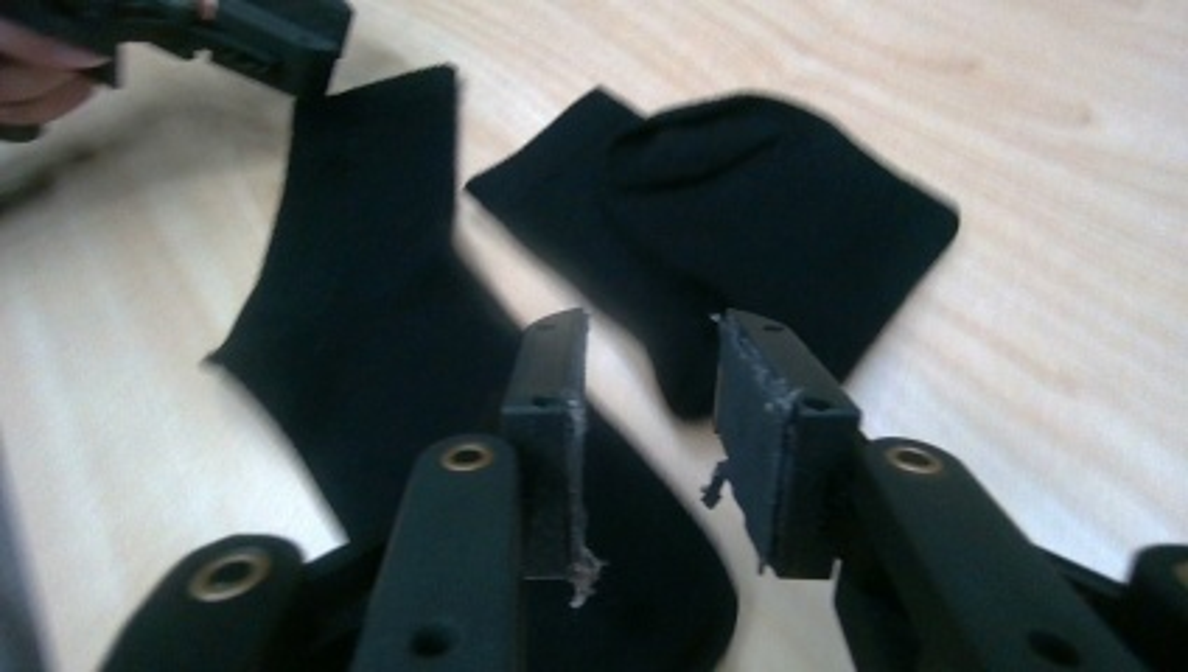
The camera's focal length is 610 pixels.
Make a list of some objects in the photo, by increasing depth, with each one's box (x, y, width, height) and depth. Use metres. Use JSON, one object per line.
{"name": "black cloth", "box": [210, 67, 527, 605], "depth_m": 0.205}
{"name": "black cloth", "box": [468, 90, 490, 327], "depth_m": 0.208}

